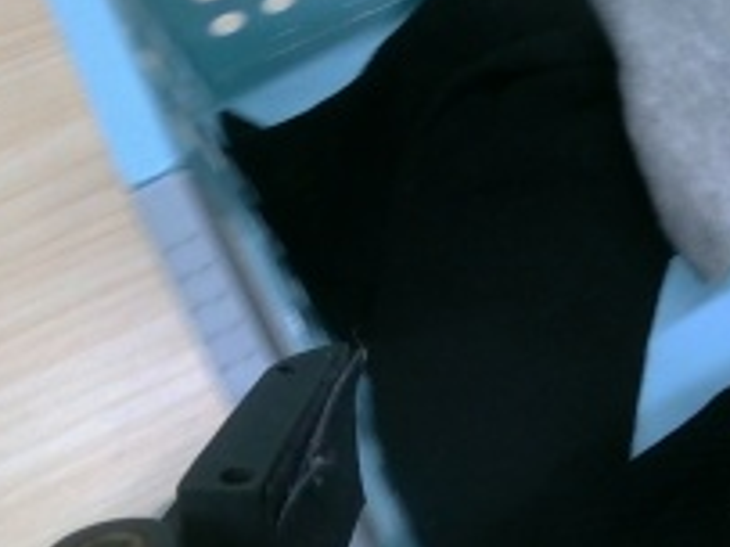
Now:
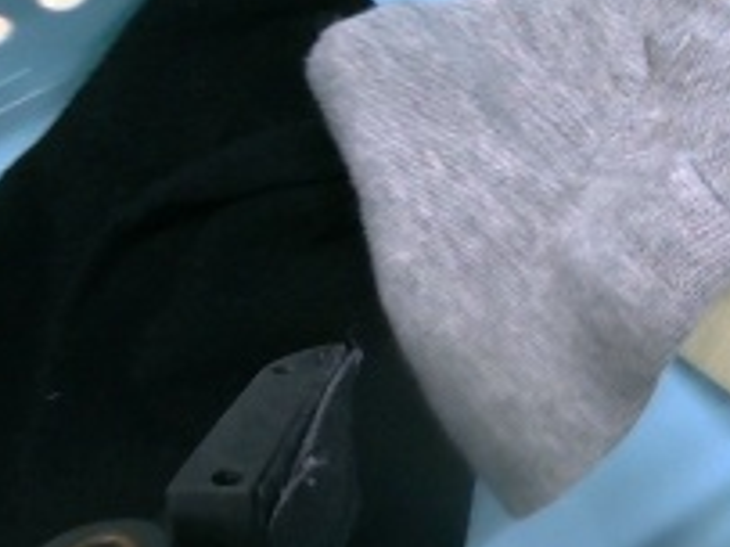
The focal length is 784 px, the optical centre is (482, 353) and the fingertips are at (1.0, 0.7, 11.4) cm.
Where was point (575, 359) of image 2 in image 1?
out of view
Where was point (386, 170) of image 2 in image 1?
[643, 47]
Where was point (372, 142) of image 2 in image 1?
[635, 29]
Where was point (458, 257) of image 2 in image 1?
[685, 104]
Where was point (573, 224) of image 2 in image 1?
out of view
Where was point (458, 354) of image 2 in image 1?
[682, 162]
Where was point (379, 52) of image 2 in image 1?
out of view
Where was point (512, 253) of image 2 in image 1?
[716, 107]
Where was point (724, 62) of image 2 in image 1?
out of view
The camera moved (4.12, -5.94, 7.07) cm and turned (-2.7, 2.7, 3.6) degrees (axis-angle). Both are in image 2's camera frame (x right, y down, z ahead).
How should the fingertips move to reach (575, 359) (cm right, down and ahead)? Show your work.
Same point in image 1: out of view, so can't triangulate
Depth by eye ≈ 12.2 cm
Right of the camera = (x − centre x) × depth ÷ focal length = (575 − 482) × 12.2 ÷ 784 = 1.4 cm
Down from the camera = (y − centre y) × depth ÷ focal length = (359 − 353) × 12.2 ÷ 784 = 0.1 cm
From the fingertips = (right, down, depth) − fingertips = (1.4, 0.1, 12.2) − (1.0, 0.7, 11.4) = (0.4, -0.6, 0.8) cm
Between the fingers? maybe
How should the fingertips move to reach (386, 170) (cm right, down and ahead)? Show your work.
Same point in image 1: (643, 47)
Lens distortion: small
Without the rotation = (643, 47) rotated by (2.7, -2.7, -3.6) degrees = (587, -2)
Parallax in x = 587 − 386 = 201 px
Pixels from centre = 587 − 482 = 105 px
Depth = (focal length × move right − pixels from centre × move ahead) ÷ parallax = (784 × 4.12 − 105 × 7.07) ÷ 201 = (3230.08 − 742.35) ÷ 201 = 2487.73 ÷ 201 = 12.4 cm
Right of the camera = (x − centre x) × depth ÷ focal length = (386 − 482) × 12.4 ÷ 784 = -1.5 cm
Down from the camera = (y − centre y) × depth ÷ focal length = (170 − 353) × 12.4 ÷ 784 = -2.9 cm
From the fingertips = (right, down, depth) − fingertips = (-1.5, -2.9, 12.4) − (1.0, 0.7, 11.4) = (-2.5, -3.6, 1.0) cm
Between the fingers? no
